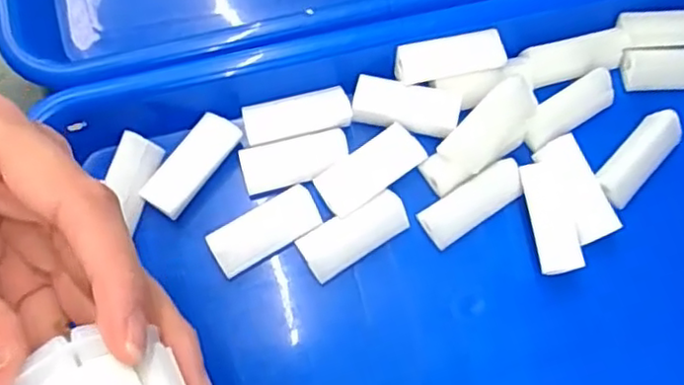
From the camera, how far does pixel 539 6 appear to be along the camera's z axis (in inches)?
11.21

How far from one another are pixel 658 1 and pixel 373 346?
20.3cm

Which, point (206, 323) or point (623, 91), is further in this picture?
point (623, 91)

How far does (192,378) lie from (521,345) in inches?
5.76

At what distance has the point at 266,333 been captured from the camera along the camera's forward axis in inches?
10.40

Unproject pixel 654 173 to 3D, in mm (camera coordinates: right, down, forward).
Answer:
(141, -9, 287)

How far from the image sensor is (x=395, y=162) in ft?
0.892

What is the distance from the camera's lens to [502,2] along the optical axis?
282 mm

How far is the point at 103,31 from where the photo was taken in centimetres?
30.3

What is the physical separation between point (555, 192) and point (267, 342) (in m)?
0.134

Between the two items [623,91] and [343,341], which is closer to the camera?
[343,341]

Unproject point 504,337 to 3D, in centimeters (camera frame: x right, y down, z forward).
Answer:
(6.7, 6.0, 26.6)

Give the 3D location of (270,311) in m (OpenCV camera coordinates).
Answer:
(-0.029, 0.049, 0.266)

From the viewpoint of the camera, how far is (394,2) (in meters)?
0.280

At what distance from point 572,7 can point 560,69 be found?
0.093 feet

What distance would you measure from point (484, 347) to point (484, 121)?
9.4 cm

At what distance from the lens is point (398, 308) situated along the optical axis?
269mm

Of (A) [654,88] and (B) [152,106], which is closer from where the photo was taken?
(B) [152,106]

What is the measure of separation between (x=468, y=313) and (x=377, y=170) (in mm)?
71

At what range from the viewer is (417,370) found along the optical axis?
0.867 ft

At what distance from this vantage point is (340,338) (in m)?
0.265
